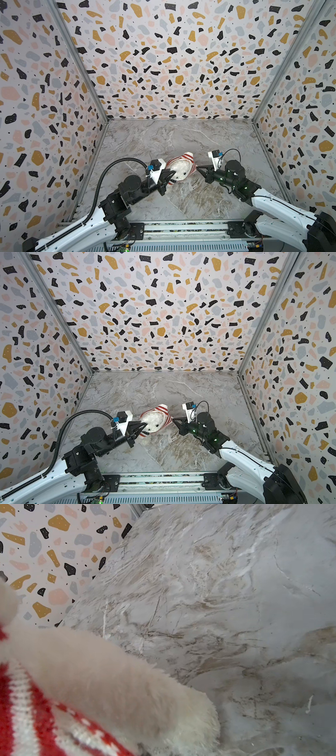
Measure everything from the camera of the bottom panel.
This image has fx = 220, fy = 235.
Question: depth of point 286,686
(in m)
Answer: about 0.254 m

Question: How much farther from the viewer is point 67,600 than point 248,736 in m?
Answer: about 0.462 m

Question: Say whether point 110,547 sits closer to the lens than point 187,641 does.
Answer: no

Question: Point 286,686 is how far from point 187,641 in m?
Answer: about 0.142 m

Question: What's the camera's distance to point 161,664 in m?
Answer: about 0.352 m

